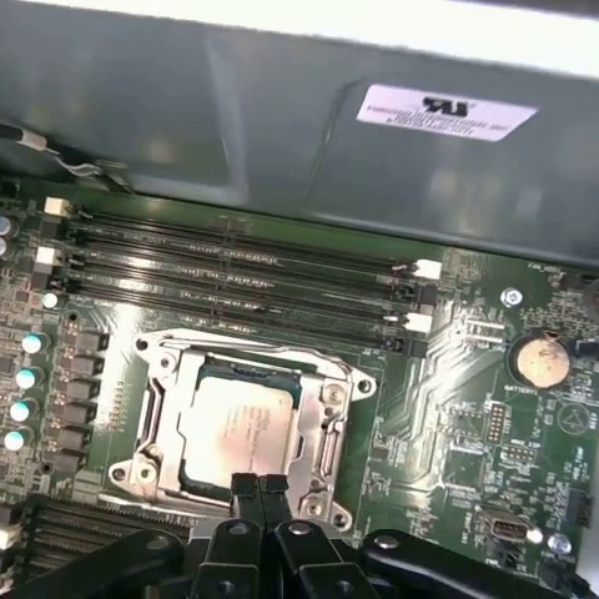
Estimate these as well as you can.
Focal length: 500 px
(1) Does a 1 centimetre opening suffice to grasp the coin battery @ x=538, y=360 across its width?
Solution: Nope.
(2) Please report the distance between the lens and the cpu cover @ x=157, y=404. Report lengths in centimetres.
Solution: 20.4
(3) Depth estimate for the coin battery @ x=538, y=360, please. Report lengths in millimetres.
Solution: 194
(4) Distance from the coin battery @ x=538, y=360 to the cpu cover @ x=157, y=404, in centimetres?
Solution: 15.3
